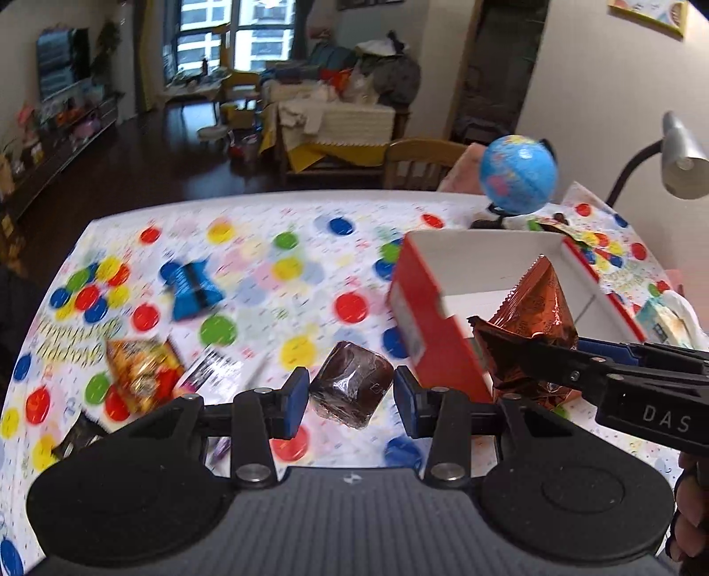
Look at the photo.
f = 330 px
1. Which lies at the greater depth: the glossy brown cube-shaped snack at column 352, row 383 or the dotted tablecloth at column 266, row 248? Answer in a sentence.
The dotted tablecloth is further away.
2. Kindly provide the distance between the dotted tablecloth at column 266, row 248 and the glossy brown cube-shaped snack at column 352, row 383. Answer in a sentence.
It's about 1.2 ft.
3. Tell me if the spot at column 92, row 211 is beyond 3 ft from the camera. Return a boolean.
True
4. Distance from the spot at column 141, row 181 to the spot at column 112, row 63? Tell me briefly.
~8.1 ft
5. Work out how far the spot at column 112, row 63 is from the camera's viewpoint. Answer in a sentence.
It's about 8.2 ft away.
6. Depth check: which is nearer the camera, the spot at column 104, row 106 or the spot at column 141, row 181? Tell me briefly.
Looks like the spot at column 141, row 181.
